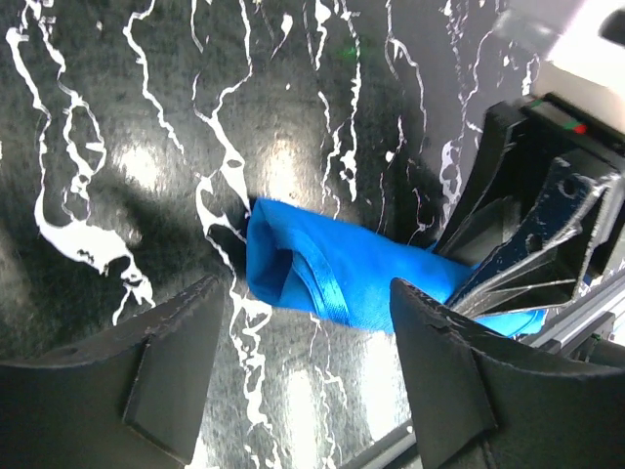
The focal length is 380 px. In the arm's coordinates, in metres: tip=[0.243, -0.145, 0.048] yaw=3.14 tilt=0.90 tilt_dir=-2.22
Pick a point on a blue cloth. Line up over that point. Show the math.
Blue cloth: at (317, 264)
Going straight down, the gripper lands at: (270, 270)
Error right in the image: about 0.013 m
Error up in the image: about 0.005 m
Image right, in the arm's axes = (cos(yaw), sin(yaw)) = (cos(3.14), sin(3.14)) = (-1.000, 0.002)
Image up, in the arm's axes = (-sin(yaw), cos(yaw)) = (-0.002, -1.000)
Move = error right * image right + error up * image up = 0.013 * (-1.000, 0.002) + 0.005 * (-0.002, -1.000) = (-0.013, -0.005) m
Goal = tip + move = (0.243, -0.145) + (-0.013, -0.005) = (0.230, -0.150) m
Distance to move = sqrt((-0.013)^2 + (-0.005)^2) = 0.014 m
Already lined up (within 0.02 m)? 0.014 < 0.02, so yes
